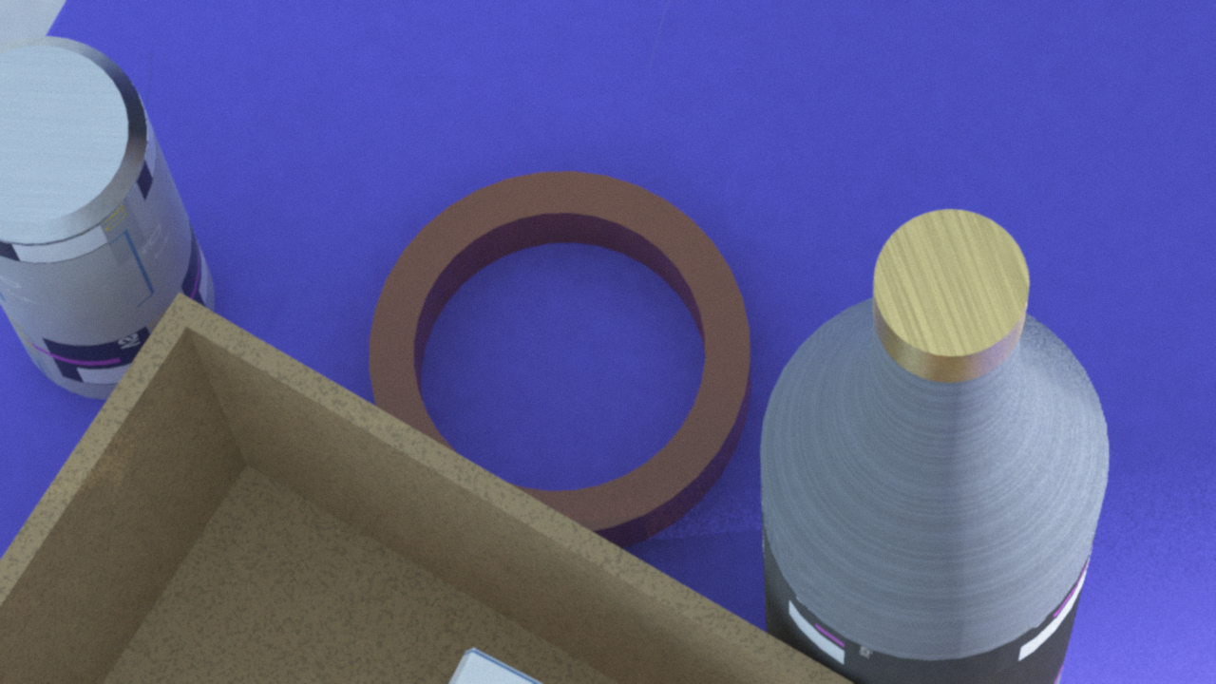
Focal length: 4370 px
How far is the can seen at (86, 216) from where the picture was taken?
103.6 cm

What is the true 3D distance from the bottle seen at (933, 473) to pixel (511, 561)?
18.9 cm

From where the camera is, is the bottle seen at (933, 473) the more distant one compared to pixel (4, 666)?
no

Estimate how far from the lens pixel (463, 567) is.
110.9 cm

Tell me how far it is between pixel (4, 666) and the can seen at (86, 216).
11.0 cm

Checking: how far is pixel (511, 561) from my camera right now?
106.8 cm

